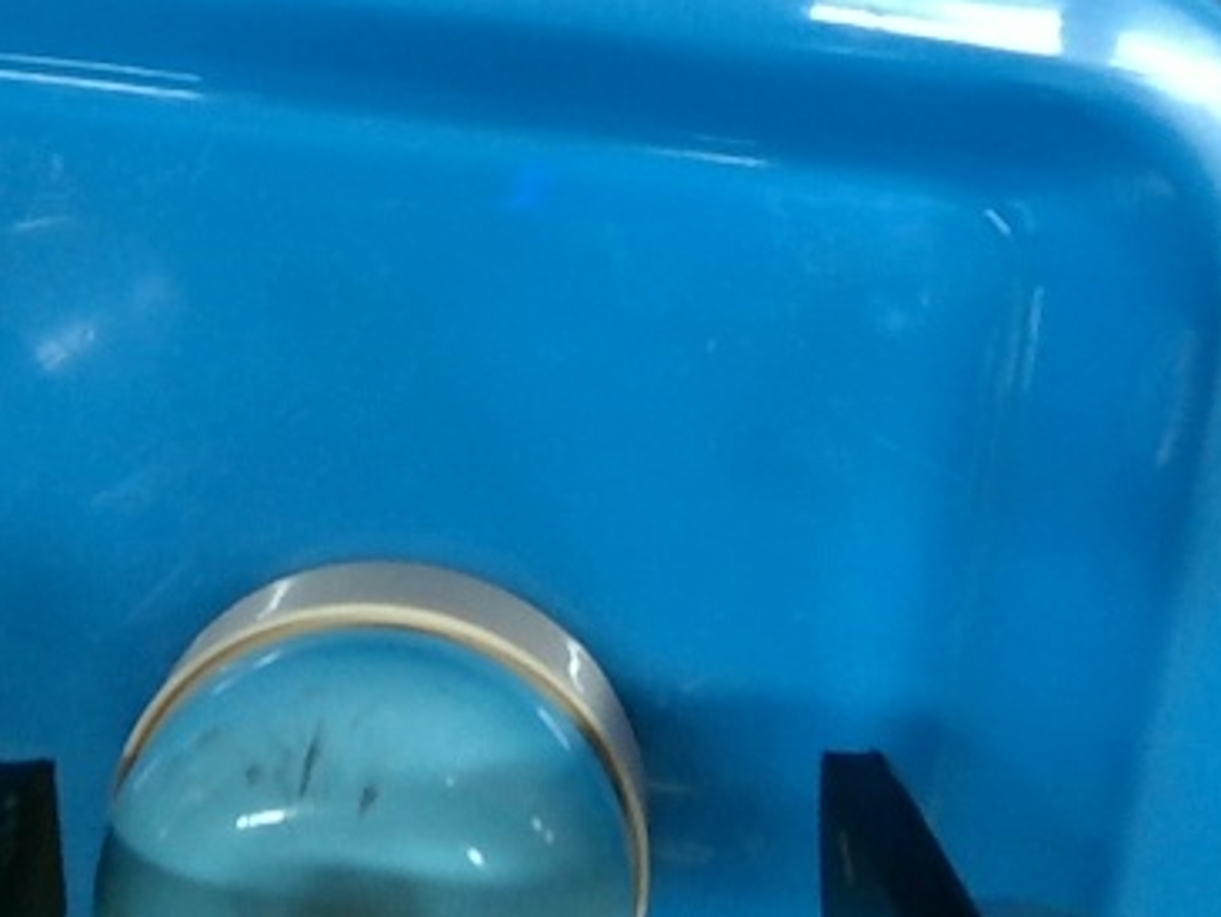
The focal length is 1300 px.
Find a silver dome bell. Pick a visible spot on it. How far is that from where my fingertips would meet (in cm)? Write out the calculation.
Where the fingertips would meet: at (439, 778), depth ≈ 16.4 cm
Silver dome bell: at (375, 841), depth ≈ 12.6 cm
Ahead = object depth - fingertip depth = 12.6 - 16.4 = -3.8 cm
Right of the fingertips ≈ -0.4 cm
Down from the fingertips ≈ -0.8 cm
Total distance = √(ahead² + right² + down²) = √((-3.8)² + (-0.4)² + (-0.8)²) = 3.9 cm
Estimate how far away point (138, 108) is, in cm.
15.0
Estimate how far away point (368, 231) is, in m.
0.15
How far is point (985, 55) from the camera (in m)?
0.12
